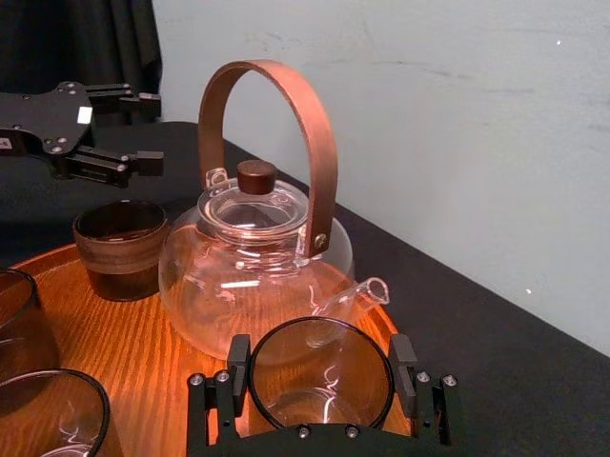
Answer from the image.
What is the depth separation between the surface at [362, 355] and the surface at [376, 141], the farther of the two? Answer in a sentence.
The surface at [376, 141] is 9.9 in farther back.
Please identify which of the surface at [112, 254] and the surface at [196, 82] is nearest the camera. Answer in a sentence.
The surface at [112, 254] is the nearer one.
Need to know how much deeper the surface at [481, 150] is than the round orange-brown tray near [144, 347]. Answer in a sentence.
I'd say 3.0 in.
Range to the surface at [544, 212]? Tell me briefly.
Close to 12.3 in.
